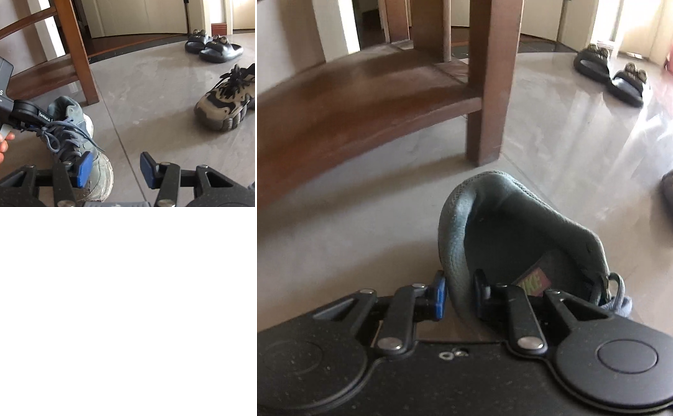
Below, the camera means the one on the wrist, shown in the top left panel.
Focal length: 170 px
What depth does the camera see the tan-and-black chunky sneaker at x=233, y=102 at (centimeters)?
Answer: 28.5 cm.
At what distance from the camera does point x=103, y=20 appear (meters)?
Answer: 1.134 m.
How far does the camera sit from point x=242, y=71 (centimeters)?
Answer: 31.1 cm.
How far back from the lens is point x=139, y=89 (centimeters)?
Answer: 48.2 cm.
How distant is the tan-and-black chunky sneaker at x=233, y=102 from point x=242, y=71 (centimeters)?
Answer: 9.0 cm.
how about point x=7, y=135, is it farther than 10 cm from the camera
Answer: Yes.
